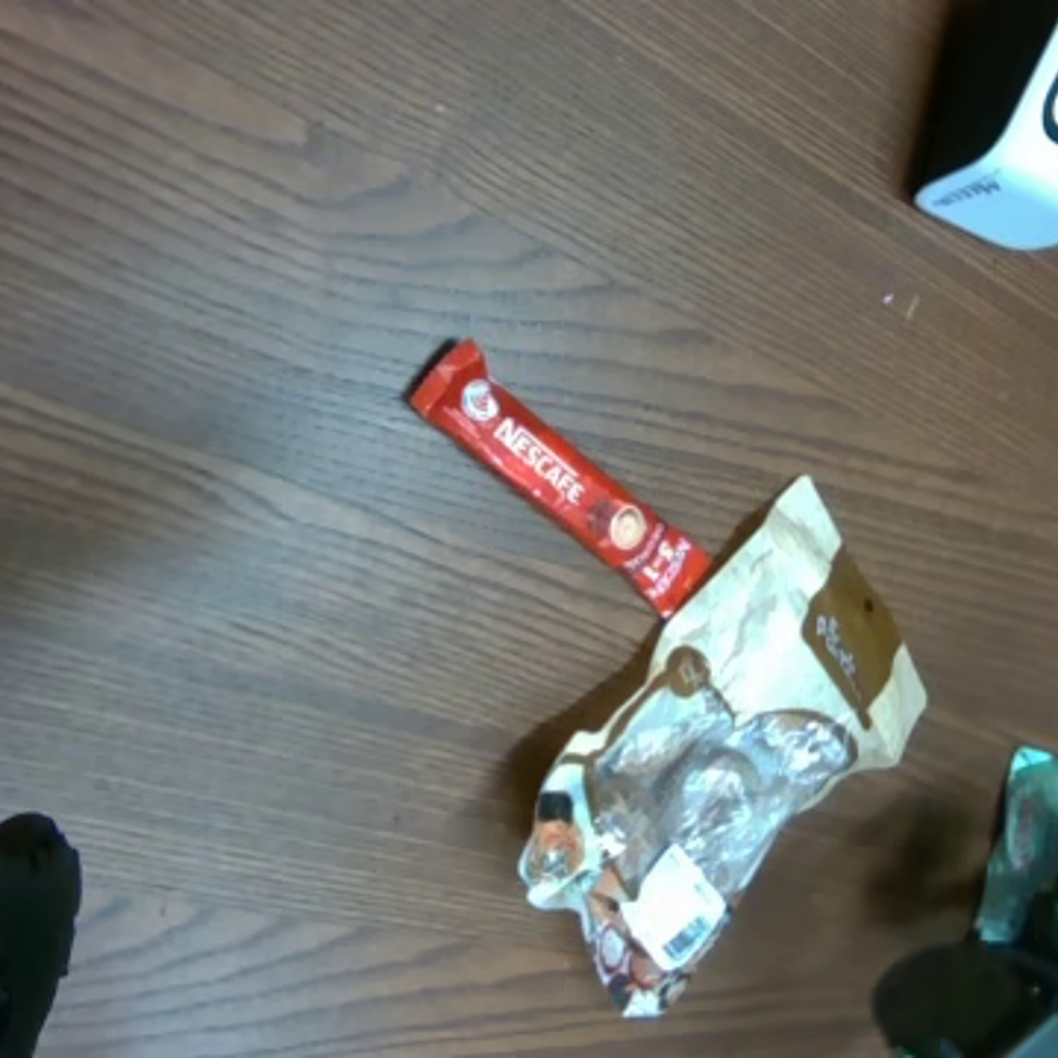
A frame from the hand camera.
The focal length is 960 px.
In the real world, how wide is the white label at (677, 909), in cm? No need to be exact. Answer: 4cm
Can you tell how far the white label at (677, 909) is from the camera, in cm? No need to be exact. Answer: 42cm
